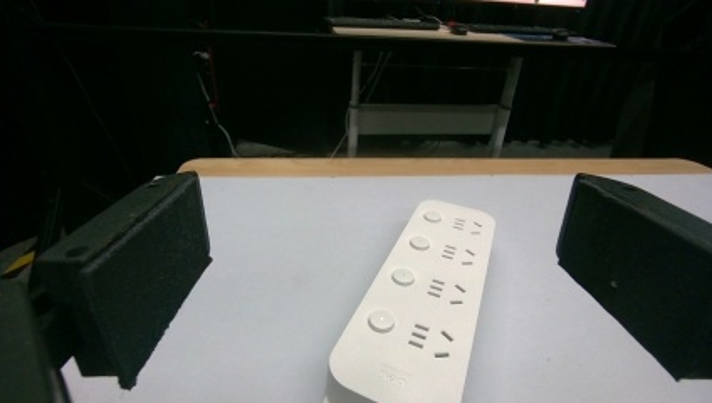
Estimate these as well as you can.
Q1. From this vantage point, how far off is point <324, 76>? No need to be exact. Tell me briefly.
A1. The depth of point <324, 76> is 1811 mm.

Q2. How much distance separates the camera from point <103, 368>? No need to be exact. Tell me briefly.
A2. Measured from the camera, point <103, 368> is 64 mm away.

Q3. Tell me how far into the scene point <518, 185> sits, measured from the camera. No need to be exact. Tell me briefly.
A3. In camera coordinates, point <518, 185> has a depth of 450 mm.

